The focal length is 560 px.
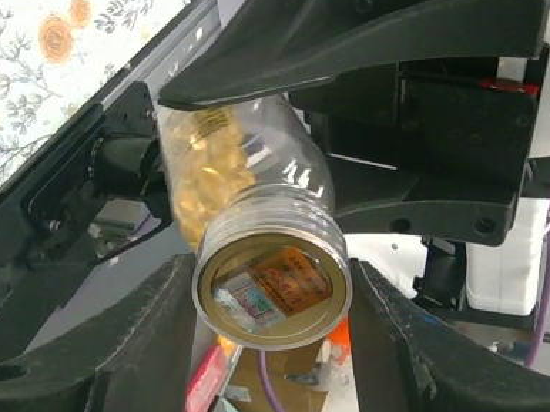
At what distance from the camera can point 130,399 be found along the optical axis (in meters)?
0.083

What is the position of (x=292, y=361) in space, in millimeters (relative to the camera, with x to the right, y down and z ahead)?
(72, 622, 2245)

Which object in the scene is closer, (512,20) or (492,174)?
(512,20)

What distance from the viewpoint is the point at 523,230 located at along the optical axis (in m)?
0.380

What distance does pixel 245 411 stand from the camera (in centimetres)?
238.1

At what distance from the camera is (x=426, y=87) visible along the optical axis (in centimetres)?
21.1

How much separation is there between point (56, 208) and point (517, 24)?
407 millimetres

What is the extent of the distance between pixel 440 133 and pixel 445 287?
0.321 m

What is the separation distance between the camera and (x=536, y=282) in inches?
17.58

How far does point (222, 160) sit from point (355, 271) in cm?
5.1

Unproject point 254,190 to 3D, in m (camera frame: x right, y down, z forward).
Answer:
(-0.005, -0.004, 0.145)

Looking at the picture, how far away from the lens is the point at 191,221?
0.521 ft

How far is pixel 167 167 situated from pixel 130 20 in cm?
42.4

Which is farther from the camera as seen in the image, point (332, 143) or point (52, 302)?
point (52, 302)

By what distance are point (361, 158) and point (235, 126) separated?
9.3 cm

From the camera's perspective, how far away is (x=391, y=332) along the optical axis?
0.092 meters

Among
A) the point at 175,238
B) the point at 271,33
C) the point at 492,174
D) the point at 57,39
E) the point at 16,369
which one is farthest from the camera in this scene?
the point at 175,238

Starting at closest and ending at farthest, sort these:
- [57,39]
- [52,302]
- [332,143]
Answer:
[332,143]
[57,39]
[52,302]

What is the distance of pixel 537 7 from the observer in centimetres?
16.8

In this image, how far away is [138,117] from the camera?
0.575 meters

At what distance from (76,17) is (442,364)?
0.479m

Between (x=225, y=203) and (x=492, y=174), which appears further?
(x=492, y=174)

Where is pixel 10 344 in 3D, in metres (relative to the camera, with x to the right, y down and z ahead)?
(-0.214, 0.112, 0.452)
